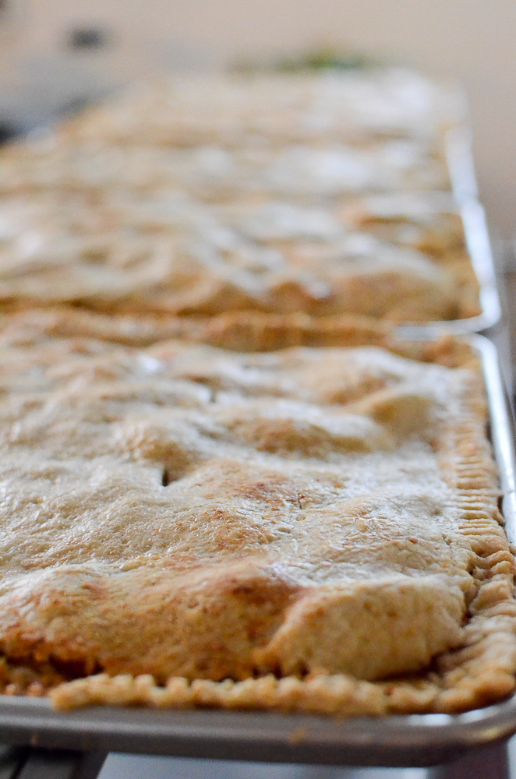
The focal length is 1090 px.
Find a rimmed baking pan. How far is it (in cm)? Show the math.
Location: (482, 276)
Edge pixels: (453, 334), (482, 208)
Apparent span = √((482 − 453)² + (334 − 208)²) = 129 px
True span ≈ 10.0 cm
Distance = focal length × true span / apparent span = 1090 × 10.0 / 129 = 84.5 cm
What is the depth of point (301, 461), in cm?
64.3
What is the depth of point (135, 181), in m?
1.06
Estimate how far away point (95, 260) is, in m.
0.89
